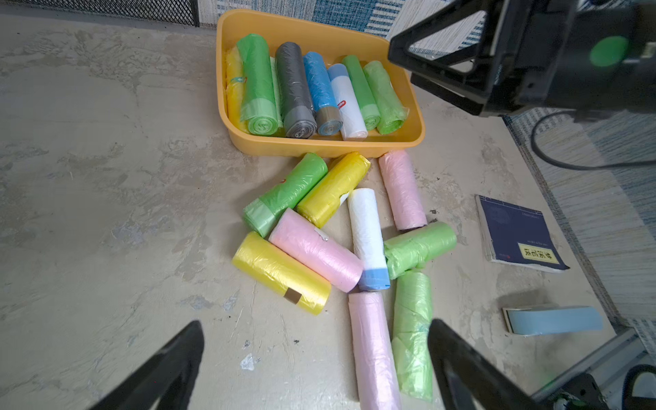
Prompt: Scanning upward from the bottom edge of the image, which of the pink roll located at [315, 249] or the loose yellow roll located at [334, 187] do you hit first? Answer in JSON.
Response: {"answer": "the pink roll"}

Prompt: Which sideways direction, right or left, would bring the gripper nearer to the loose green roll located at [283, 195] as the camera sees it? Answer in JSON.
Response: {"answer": "left"}

